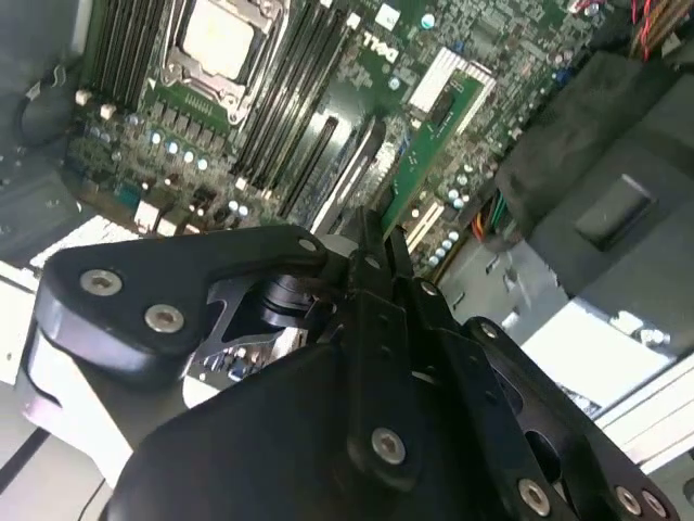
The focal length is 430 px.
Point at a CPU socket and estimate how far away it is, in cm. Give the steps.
Pixel: (225, 42)
Endpoints: (169, 25), (271, 66)
Apparent span = sqrt((271 - 169)**2 + (66 - 25)**2) = 110 px
Actual span ~ 7.6 cm
Depth = focal length * actual span / apparent span = 430 * 7.6 / 110 = 29.7 cm
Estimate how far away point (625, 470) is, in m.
0.088
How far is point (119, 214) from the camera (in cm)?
35.6
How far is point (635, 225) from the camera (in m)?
0.188
